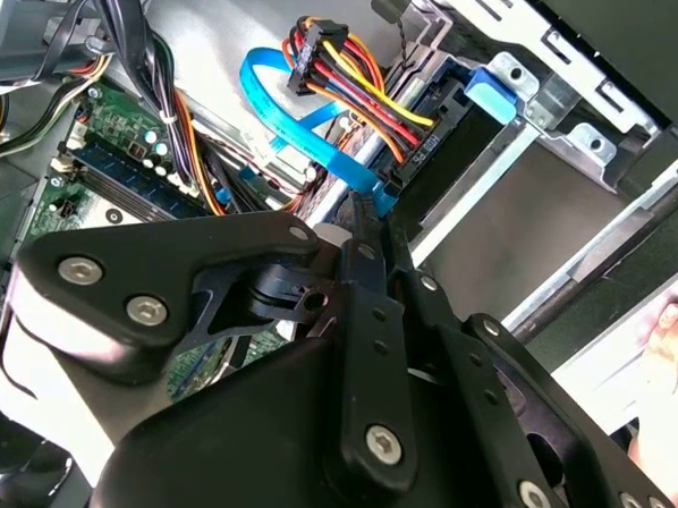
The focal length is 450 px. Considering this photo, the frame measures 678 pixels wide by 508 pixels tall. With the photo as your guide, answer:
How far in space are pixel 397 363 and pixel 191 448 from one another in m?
0.039

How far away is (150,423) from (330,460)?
0.086ft

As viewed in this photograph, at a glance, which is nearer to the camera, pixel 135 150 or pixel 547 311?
pixel 547 311

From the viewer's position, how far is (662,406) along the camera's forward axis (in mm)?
354

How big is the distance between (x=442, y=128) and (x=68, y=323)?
0.115m

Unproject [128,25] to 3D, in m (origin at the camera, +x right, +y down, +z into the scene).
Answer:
(-0.082, -0.090, 0.174)

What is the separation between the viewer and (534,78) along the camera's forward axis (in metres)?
0.135

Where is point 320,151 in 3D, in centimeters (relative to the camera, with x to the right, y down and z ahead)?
(-0.7, -3.7, 16.1)

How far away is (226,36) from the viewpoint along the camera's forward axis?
0.921ft

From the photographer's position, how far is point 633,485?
87 mm

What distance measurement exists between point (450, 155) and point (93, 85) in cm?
24.2

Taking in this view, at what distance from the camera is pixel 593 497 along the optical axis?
8.5 centimetres

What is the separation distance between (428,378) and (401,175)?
2.92 inches

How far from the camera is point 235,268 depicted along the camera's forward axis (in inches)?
3.86

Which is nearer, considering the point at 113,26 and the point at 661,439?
the point at 113,26

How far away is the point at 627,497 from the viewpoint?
0.083 m

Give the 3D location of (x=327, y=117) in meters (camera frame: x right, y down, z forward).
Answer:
(-0.006, -0.074, 0.242)

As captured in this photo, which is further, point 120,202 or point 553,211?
point 120,202

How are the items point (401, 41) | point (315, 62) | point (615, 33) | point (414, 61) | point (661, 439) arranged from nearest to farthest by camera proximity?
point (615, 33), point (315, 62), point (414, 61), point (401, 41), point (661, 439)

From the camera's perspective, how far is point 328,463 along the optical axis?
6.5cm

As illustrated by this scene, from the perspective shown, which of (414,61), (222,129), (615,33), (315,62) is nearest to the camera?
(615,33)

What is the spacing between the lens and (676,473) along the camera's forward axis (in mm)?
399

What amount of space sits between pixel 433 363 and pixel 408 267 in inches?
1.48
